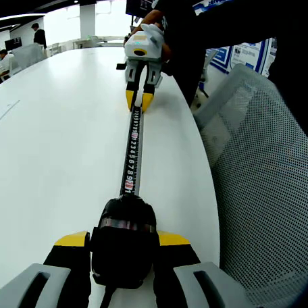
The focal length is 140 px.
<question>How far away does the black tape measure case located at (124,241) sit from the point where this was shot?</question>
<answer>Somewhere near 7.3 cm.</answer>
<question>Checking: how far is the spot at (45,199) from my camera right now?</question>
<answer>Roughly 15.1 cm from the viewpoint.</answer>
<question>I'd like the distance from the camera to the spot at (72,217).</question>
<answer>14.8 cm or so.</answer>
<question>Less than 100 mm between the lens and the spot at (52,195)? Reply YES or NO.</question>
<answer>NO.</answer>
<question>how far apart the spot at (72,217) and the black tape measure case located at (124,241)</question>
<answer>Somewhere around 11.7 cm.</answer>
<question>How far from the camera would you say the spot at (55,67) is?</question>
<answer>Its depth is about 59.1 cm.</answer>
